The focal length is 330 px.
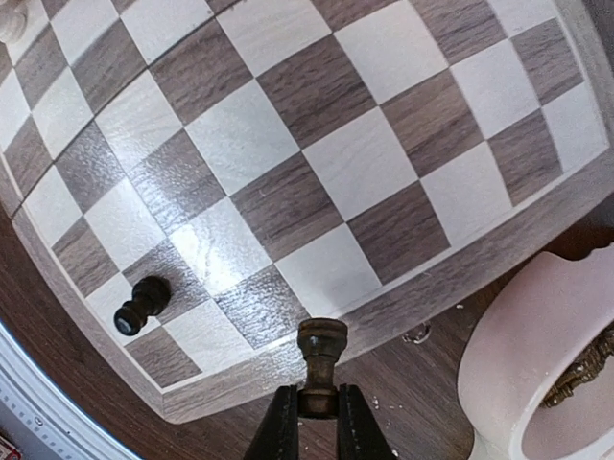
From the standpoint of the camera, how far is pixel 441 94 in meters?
0.10

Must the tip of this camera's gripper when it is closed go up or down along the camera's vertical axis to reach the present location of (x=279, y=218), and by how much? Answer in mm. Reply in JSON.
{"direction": "up", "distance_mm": 58}

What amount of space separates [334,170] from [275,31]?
5.3 cm

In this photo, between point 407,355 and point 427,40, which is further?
point 407,355

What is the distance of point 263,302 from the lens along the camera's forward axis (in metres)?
0.12

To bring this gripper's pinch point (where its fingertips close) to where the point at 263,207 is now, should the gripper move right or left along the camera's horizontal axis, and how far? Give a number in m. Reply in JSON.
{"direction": "left", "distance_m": 0.019}

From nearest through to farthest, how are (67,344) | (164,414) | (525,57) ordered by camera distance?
(525,57)
(164,414)
(67,344)

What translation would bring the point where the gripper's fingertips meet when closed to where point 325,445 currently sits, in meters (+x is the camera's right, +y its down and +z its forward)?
(0.008, 0.091, 0.092)

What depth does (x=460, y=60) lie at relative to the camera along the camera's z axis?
9.7 centimetres

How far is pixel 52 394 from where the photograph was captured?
185 mm

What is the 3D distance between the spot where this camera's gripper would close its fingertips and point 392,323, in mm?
50

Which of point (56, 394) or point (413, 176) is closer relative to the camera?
point (413, 176)

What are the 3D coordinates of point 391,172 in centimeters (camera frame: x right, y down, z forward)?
(2.8, -1.9, 11.0)

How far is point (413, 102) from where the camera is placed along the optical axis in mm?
103

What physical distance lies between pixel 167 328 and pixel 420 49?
0.15 metres

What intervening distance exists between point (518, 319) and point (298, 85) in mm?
142

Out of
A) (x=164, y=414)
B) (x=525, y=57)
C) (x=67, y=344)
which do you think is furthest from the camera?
(x=67, y=344)

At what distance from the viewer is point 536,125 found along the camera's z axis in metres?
0.10

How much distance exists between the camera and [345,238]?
4.61 inches

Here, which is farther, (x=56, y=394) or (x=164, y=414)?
(x=56, y=394)

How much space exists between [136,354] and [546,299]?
199 mm

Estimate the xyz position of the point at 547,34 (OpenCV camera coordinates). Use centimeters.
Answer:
(9.5, -7.8, 9.1)

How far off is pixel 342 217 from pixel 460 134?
53 mm

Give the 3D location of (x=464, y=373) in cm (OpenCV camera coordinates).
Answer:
(8.6, 8.2, 15.7)

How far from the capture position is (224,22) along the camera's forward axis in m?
0.10

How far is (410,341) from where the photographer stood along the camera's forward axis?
15.8 centimetres

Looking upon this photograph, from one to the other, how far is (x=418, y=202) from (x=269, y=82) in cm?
6.7
